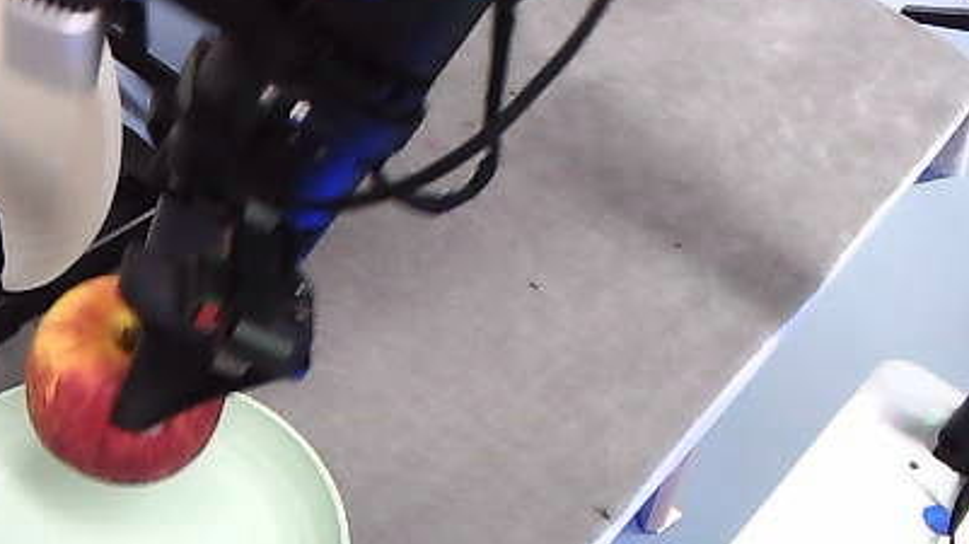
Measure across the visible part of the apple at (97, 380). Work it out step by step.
Physical span ~ 7.5 cm
Edges: (45, 315), (170, 472)
Span in pixels = sqrt((170 - 45)**2 + (472 - 315)**2) = 201 px
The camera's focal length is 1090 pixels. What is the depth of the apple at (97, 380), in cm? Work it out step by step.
Depth = focal length * physical span / span in pixels = 1090 * 7.5 / 201 = 40.7 cm
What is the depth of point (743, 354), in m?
0.66
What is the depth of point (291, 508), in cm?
52.3
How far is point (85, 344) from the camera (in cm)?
40.1
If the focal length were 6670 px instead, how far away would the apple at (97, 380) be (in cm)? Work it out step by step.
Depth = focal length * physical span / span in pixels = 6670 * 7.5 / 201 = 248.9 cm
